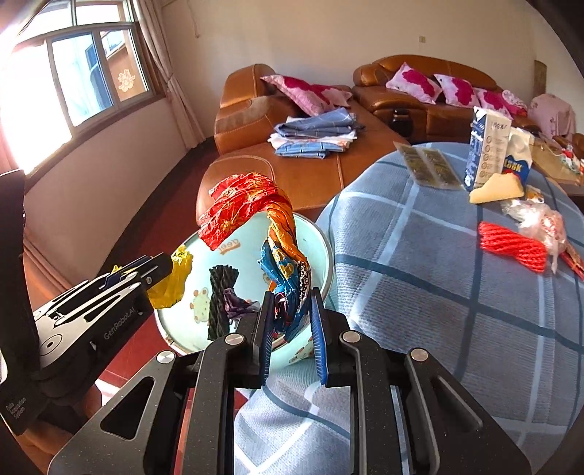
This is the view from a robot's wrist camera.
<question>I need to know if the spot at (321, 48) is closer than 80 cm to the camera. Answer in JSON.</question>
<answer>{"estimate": false}</answer>
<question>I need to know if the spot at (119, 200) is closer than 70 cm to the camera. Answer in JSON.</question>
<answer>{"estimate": false}</answer>
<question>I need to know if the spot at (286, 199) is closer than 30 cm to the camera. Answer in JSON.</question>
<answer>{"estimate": true}</answer>
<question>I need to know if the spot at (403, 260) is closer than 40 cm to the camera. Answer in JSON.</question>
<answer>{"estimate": true}</answer>
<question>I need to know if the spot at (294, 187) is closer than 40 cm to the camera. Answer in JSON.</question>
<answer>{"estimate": false}</answer>
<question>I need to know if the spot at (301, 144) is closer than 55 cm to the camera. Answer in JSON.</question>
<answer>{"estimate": false}</answer>
